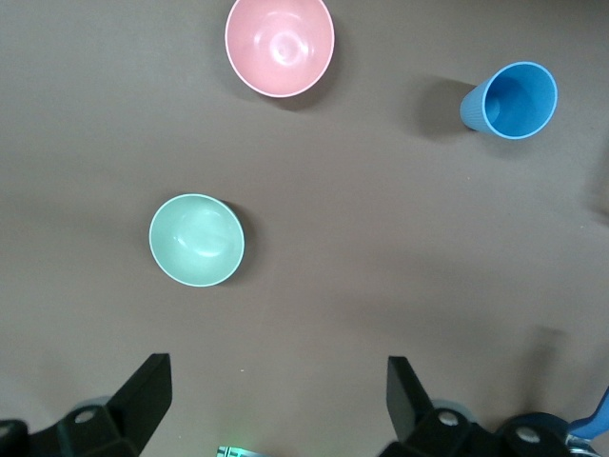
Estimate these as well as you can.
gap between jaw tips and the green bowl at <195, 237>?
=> 43.6 centimetres
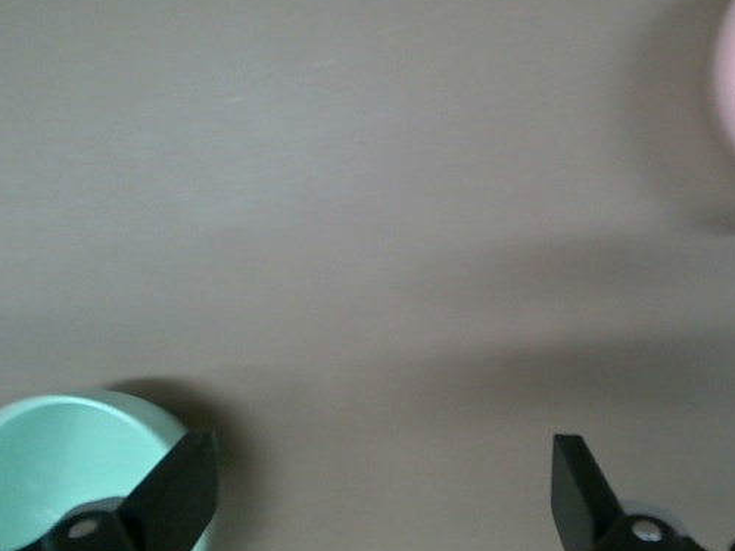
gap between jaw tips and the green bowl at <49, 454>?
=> 26.9 centimetres
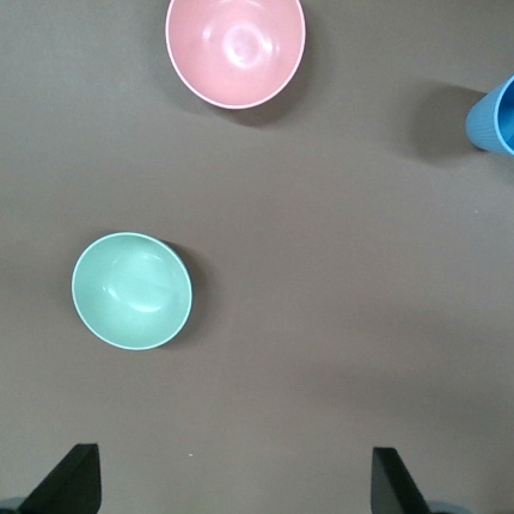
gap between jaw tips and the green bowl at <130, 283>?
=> 43.3 centimetres
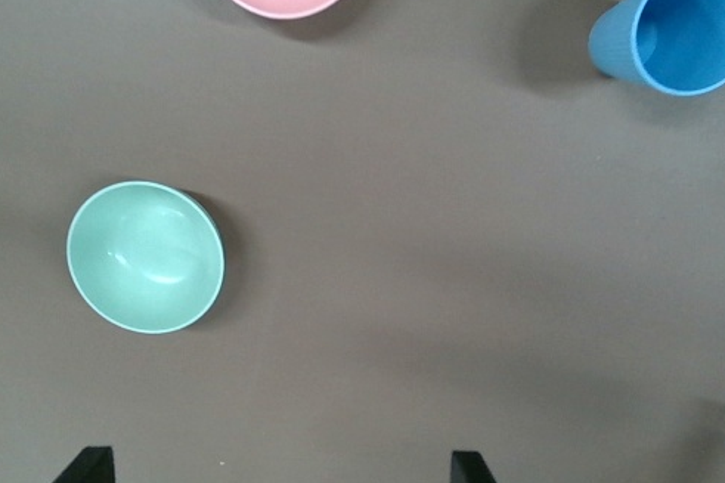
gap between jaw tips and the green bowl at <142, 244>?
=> 40.7 centimetres
